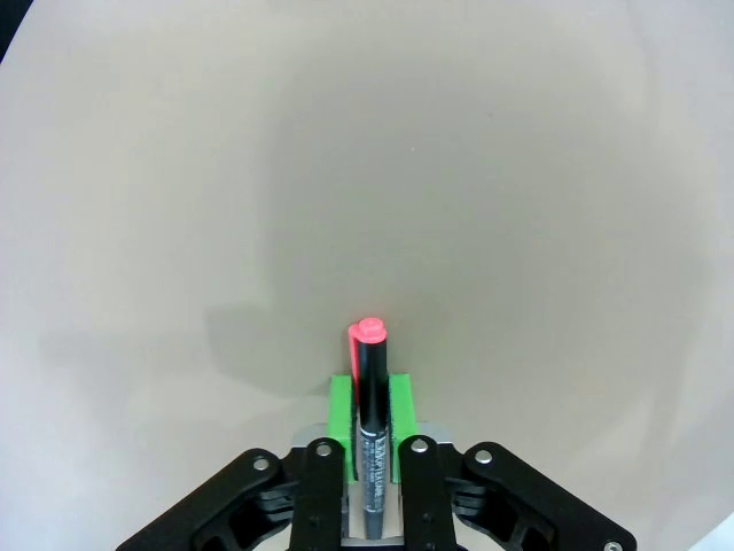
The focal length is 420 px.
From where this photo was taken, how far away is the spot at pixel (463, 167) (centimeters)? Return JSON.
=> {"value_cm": 12.8}
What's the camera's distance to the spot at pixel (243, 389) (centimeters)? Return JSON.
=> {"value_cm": 16.1}
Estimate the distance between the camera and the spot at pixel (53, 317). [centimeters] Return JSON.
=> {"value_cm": 14.9}
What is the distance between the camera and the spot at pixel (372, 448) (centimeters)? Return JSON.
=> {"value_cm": 15.4}
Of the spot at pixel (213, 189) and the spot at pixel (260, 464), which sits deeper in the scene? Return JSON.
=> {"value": "spot at pixel (213, 189)"}
